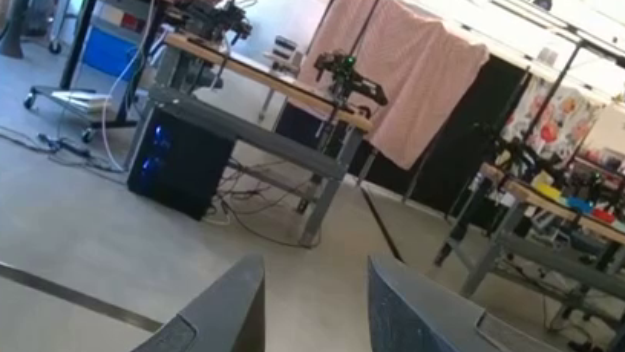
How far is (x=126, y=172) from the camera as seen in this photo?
2.966 metres

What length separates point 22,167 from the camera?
2470 mm

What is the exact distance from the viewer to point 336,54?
3.275m

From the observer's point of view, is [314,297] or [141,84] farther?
[141,84]

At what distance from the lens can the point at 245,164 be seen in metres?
3.641

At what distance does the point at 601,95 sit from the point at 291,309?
13.082 feet

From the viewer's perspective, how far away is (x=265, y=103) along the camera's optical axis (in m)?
3.611

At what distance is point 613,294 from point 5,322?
3471 millimetres

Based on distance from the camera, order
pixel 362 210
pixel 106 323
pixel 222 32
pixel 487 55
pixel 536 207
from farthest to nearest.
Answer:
pixel 487 55, pixel 362 210, pixel 536 207, pixel 222 32, pixel 106 323

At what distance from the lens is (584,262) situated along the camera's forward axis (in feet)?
11.855

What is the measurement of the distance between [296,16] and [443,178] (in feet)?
7.549

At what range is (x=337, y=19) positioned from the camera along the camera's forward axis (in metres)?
4.873

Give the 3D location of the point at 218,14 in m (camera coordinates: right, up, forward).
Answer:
(-0.574, 0.976, 2.996)

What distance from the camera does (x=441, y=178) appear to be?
5457mm

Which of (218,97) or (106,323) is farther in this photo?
(218,97)

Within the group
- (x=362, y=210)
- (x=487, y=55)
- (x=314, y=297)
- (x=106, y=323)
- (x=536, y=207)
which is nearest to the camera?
(x=106, y=323)

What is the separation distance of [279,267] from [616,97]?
12.848 ft

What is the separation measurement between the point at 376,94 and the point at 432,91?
206.2 cm

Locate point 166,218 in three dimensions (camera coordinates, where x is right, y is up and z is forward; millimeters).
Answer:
(-797, -229, 2642)

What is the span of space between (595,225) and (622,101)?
2.171 metres

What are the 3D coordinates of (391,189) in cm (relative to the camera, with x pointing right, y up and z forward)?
(85.0, -14.6, 552.1)

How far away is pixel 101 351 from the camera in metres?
1.540

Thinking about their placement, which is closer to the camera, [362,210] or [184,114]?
[184,114]
